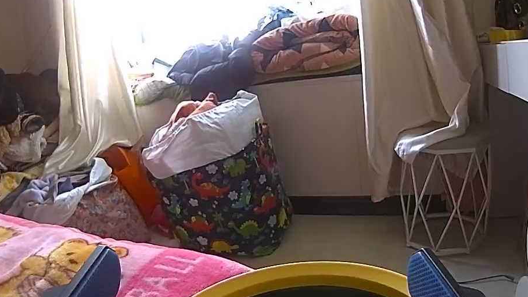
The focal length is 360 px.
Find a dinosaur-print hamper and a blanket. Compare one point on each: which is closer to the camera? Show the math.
Dinosaur-print hamper: at (229, 205), depth ≈ 133.3 cm
Blanket: at (319, 42), depth ≈ 149.1 cm
Depths: 133.3 < 149.1
Closer to the camera: dinosaur-print hamper
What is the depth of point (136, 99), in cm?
190.9
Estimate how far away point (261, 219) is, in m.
1.400
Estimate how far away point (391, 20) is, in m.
1.186
